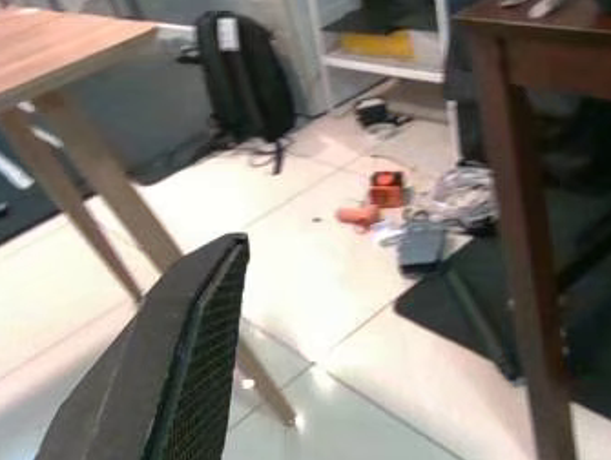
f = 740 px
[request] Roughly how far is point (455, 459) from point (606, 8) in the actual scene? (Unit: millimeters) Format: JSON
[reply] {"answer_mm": 723}
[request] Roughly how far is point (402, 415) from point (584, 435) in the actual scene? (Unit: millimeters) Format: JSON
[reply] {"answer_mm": 282}
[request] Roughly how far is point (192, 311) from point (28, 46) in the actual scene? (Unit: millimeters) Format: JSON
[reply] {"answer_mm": 1017}
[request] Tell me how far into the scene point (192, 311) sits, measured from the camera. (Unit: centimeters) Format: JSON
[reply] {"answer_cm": 8.7}
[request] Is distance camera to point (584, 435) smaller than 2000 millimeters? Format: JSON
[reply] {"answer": true}
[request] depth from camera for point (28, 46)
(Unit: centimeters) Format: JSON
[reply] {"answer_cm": 100.3}
